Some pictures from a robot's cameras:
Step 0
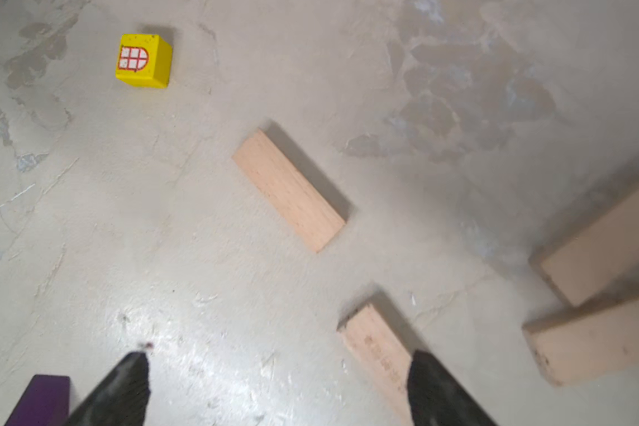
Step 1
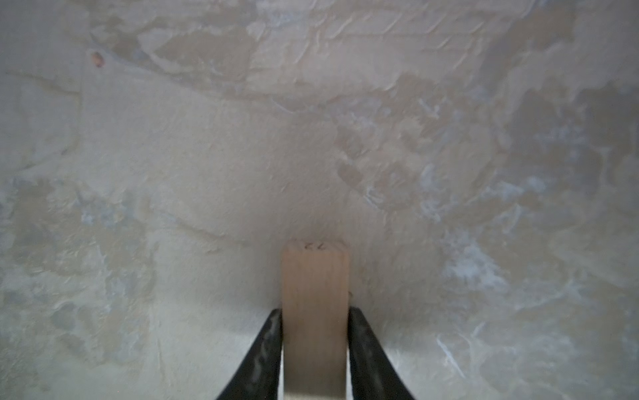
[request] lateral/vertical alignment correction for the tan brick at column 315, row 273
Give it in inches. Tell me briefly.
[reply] That's 0.0 inches to the right and 1.0 inches up.
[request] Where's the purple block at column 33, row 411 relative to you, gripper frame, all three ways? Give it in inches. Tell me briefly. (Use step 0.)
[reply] Estimate: 6.0 inches to the left, 5.9 inches down and 3.4 inches forward.
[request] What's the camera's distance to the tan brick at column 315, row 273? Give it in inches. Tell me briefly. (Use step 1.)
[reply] I'd say 3.3 inches.
